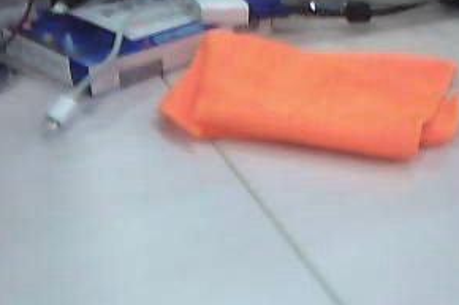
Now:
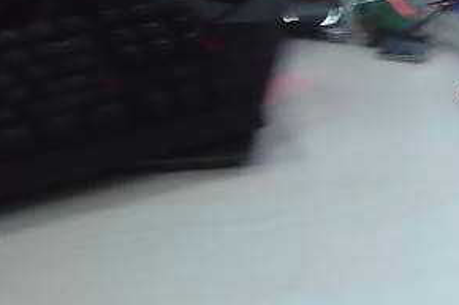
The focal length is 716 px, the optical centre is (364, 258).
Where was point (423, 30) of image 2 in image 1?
[1, 56]
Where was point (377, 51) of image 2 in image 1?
out of view
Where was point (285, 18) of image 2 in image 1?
out of view
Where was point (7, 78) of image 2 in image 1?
out of view
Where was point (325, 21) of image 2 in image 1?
out of view
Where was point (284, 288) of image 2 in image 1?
out of view
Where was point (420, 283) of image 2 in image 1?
out of view
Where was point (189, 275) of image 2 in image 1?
out of view
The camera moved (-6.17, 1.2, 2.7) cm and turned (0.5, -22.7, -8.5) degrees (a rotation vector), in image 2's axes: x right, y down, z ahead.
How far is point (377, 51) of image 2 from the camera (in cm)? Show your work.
Same point in image 1: out of view, so can't triangulate
Depth by eye ≈ 54.7 cm
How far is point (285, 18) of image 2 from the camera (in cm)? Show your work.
Same point in image 1: out of view, so can't triangulate
Depth by eye ≈ 57.3 cm
